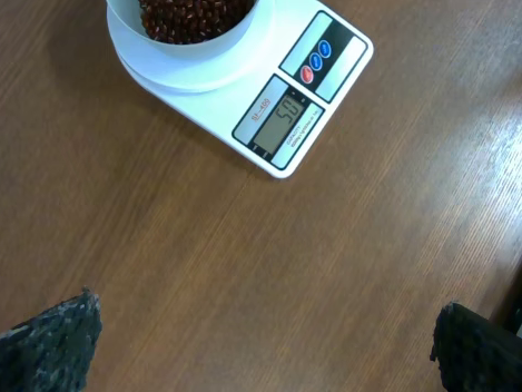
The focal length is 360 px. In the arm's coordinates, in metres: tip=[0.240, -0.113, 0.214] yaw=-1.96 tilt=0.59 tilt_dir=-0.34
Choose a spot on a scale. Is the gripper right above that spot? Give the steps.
Scale: pixel (258, 89)
Going straight down, the gripper lands at: (278, 265)
Gap right in the image ≈ -0.019 m
Gap up in the image ≈ 0.151 m
Image right, in the arm's axes = (cos(yaw), sin(yaw)) = (cos(-1.96), sin(-1.96)) = (-0.379, -0.925)
Image up, in the arm's axes = (-sin(yaw), cos(yaw)) = (0.925, -0.379)
Move = gap right × image right + gap up × image up = -0.019 × (-0.379, -0.925) + 0.151 × (0.925, -0.379) = (0.147, -0.040) m
New position = tip + move = (0.240, -0.113) + (0.147, -0.040) = (0.387, -0.153) m
Distance to move = √(0.147² + (-0.040)²) = 0.152 m
Lined up (within 0.02 m)? 0.152 ≥ 0.02, so no
